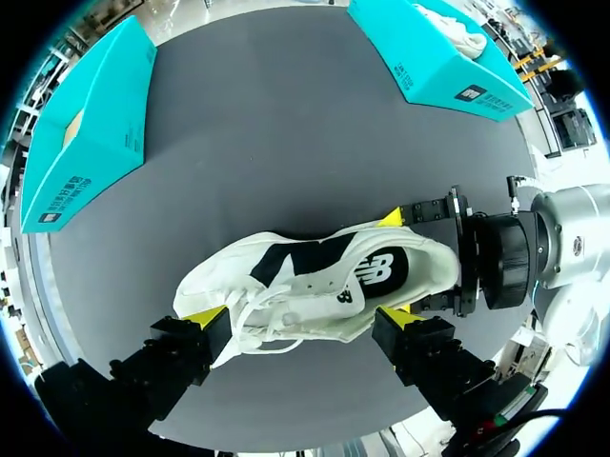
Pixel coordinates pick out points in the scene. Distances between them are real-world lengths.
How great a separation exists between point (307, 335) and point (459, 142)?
0.386 metres

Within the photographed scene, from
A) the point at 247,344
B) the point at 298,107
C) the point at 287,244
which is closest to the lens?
the point at 247,344

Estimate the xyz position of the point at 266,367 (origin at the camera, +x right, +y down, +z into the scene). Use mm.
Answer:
(-54, 196, 242)

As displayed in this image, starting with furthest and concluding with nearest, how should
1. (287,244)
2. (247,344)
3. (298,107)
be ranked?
(298,107) > (287,244) > (247,344)

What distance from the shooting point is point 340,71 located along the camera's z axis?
0.231 m

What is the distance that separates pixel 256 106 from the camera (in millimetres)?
226

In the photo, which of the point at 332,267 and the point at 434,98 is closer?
the point at 332,267

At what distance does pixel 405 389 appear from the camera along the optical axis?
0.267m

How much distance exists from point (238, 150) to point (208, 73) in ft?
0.540

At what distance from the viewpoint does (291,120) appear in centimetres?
23.0

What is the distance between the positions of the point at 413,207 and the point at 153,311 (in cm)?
36.9

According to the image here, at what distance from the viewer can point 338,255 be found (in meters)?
0.161

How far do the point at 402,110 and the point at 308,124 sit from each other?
6.10 inches

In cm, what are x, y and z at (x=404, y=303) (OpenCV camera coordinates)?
(9.8, 6.8, 17.0)

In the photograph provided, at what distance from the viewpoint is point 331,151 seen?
236 millimetres

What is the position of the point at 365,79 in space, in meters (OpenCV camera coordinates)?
(0.096, -0.240, 0.235)

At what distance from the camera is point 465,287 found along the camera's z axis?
14.4cm

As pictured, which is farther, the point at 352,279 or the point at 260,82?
the point at 260,82

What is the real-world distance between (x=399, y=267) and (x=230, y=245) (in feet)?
0.643

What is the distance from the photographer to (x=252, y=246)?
0.677 feet

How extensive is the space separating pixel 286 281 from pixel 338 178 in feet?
0.475

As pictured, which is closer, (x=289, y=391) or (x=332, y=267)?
(x=332, y=267)

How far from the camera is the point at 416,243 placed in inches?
6.39
